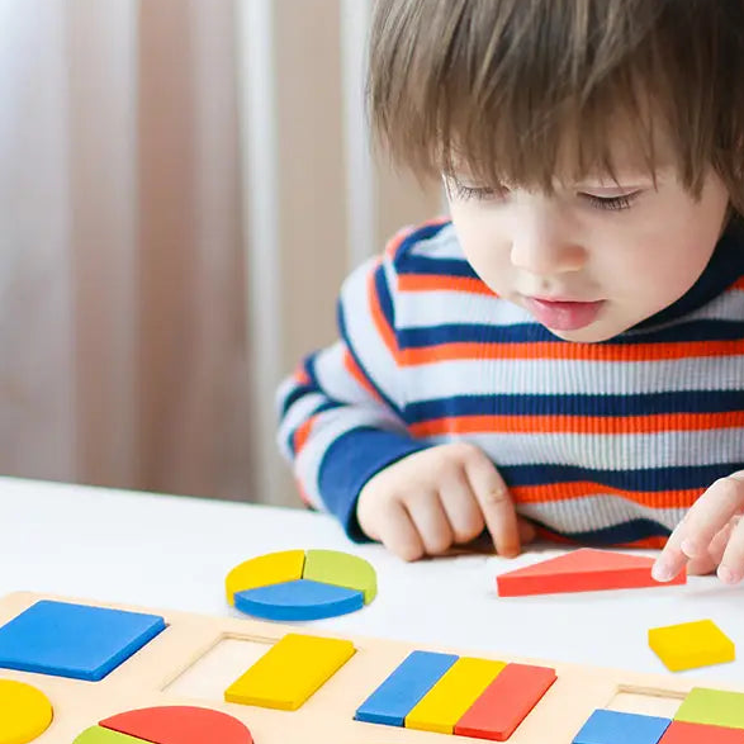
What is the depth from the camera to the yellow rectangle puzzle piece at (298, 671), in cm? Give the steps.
Edges: (225, 698), (356, 649)
Physical size across the line of sight ≈ 5.1 cm
Size in the image = √((356 - 225)² + (698 - 649)²) = 140 px
Focal length ≈ 1610 px
Depth = focal length · physical size / size in the image = 1610 · 5.1 / 140 = 58.6 cm
